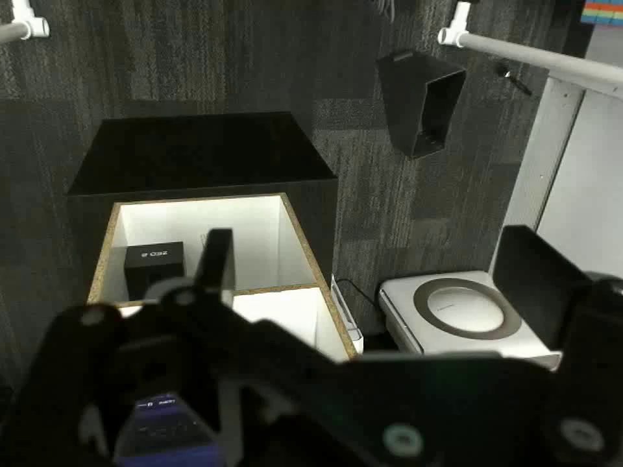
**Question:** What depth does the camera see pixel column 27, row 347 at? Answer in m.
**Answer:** Around 1.436 m.

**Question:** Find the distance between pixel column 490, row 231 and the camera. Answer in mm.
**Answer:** Close to 1631 mm.

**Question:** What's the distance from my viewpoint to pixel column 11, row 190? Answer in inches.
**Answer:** It's about 47.6 in away.

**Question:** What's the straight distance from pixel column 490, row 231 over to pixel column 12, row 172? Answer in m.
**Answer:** Roughly 1.444 m in a straight line.

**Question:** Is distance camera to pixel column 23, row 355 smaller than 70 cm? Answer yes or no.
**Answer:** no

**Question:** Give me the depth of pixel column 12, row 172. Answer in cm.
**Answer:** It's roughly 119.0 cm from the lens.

